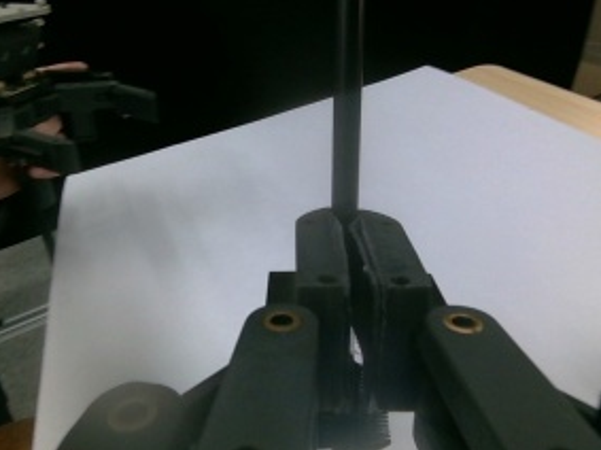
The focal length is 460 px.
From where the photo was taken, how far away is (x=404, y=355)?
0.254 ft

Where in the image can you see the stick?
[347,94]

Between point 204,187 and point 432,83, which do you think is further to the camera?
point 432,83

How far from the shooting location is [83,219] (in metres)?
0.46

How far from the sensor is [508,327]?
0.28m

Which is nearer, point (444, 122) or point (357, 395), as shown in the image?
point (357, 395)

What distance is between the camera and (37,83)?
0.35m

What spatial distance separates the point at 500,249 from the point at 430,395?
11.15 inches

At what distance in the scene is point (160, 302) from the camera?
0.35m

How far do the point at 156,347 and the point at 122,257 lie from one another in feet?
0.38

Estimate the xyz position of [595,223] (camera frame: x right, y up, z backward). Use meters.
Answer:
(0.214, 0.001, -0.331)

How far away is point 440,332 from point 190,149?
0.51m

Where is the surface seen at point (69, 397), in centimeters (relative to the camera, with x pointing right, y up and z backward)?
(-14.7, -11.0, -29.2)

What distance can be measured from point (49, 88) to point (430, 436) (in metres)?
0.38

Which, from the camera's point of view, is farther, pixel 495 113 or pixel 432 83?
pixel 432 83

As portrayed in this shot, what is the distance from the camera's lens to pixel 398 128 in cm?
50.1

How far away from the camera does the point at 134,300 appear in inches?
13.90

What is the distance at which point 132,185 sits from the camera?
1.641 ft
